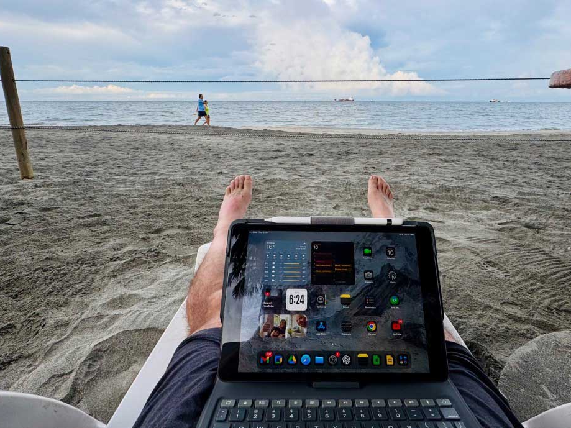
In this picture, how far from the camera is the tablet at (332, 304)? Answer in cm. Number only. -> 57.3
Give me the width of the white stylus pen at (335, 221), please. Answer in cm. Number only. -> 0.8
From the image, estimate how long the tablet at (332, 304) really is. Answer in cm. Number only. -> 25.3
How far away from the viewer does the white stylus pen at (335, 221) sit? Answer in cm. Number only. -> 59.4
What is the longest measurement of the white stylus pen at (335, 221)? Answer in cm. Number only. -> 16.9
